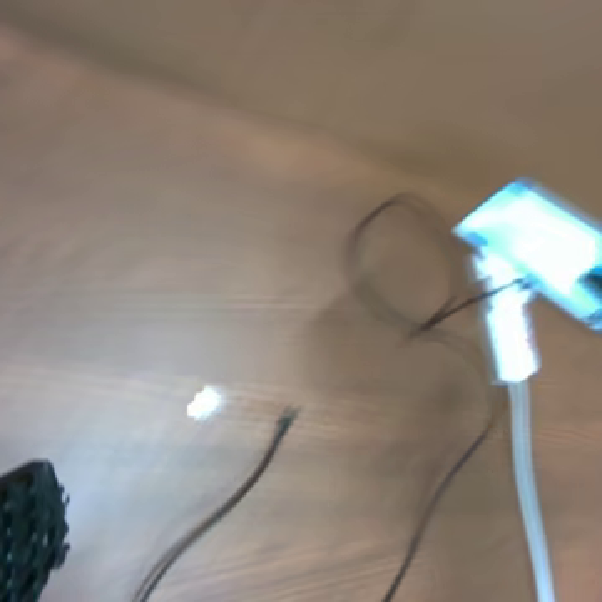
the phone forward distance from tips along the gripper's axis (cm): 39.1
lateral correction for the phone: right
